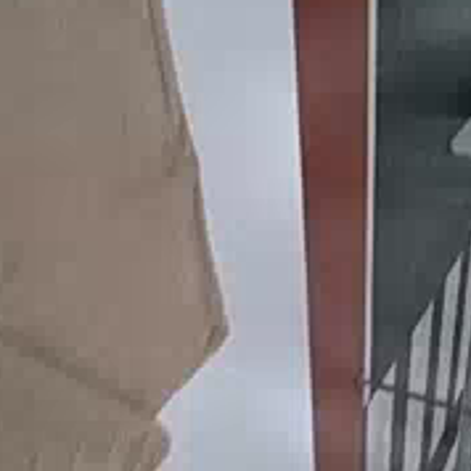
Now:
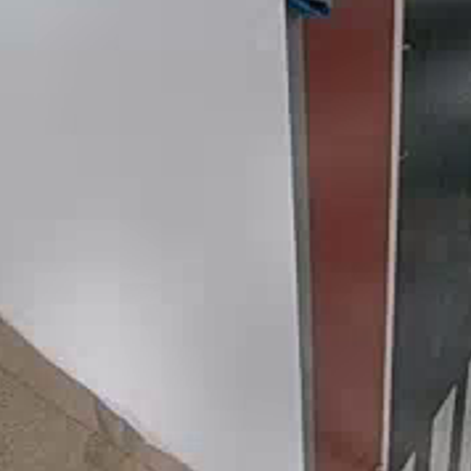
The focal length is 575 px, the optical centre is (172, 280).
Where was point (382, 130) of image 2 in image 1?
[359, 43]
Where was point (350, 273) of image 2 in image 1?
[332, 186]
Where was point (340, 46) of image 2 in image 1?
out of view
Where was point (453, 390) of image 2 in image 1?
[431, 305]
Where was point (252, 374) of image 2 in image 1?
[265, 164]
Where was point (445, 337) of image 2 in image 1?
[423, 254]
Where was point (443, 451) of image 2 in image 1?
[421, 365]
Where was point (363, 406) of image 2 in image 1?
[347, 317]
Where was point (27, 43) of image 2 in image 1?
out of view
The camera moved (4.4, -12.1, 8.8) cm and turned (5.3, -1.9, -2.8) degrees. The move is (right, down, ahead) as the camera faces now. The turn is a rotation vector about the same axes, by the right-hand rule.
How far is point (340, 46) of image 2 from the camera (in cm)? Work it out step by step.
Same point in image 1: out of view, so can't triangulate
Depth ≈ 217.0 cm
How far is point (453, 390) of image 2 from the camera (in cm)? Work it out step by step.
Same point in image 1: (431, 305)
Lens distortion: small
Corrected for the turn = (431, 305) rotated by (-5.3, 1.9, 2.8) degrees = (454, 373)
Parallax in y = 373 - 390 = -17 px
Pixels from centre = 373 - 280 = 93 px
Depth = (focal length * move down - pixels from centre * move ahead) / parallax = (575 * (-12.1) - 93 * 8.8) / (-17) = (-6957.5 - 818.4) / (-17) = -7775.9 / (-17) = 457.4 cm
